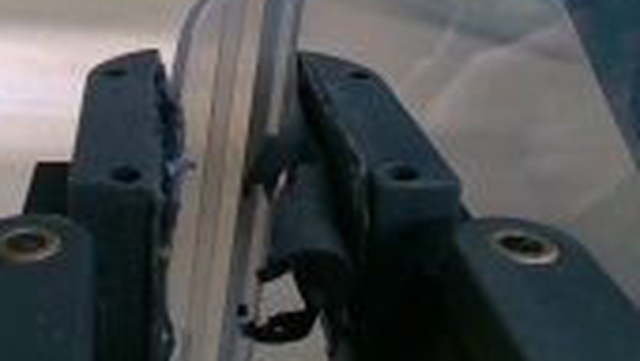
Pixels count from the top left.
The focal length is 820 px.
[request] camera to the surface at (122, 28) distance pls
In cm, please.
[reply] Close to 22.1 cm.
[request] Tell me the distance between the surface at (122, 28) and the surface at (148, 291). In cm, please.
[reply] They're about 15.6 cm apart.
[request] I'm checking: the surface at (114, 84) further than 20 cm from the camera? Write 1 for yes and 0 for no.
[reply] 0
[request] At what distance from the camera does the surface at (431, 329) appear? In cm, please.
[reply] Its depth is about 8.5 cm.
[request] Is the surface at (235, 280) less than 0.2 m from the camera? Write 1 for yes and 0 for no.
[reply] 1
